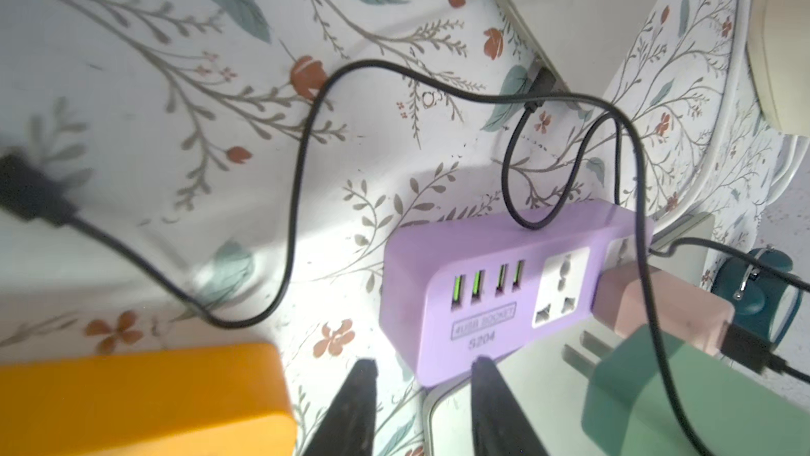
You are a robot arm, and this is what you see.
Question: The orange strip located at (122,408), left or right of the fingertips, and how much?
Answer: left by 7.7 cm

